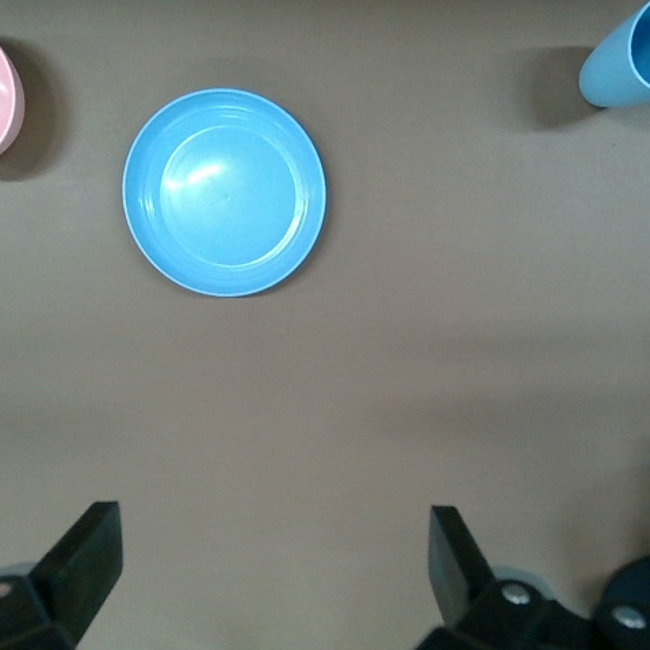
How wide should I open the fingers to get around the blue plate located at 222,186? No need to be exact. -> 20 cm.
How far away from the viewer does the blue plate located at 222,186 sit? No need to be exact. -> 53 cm.
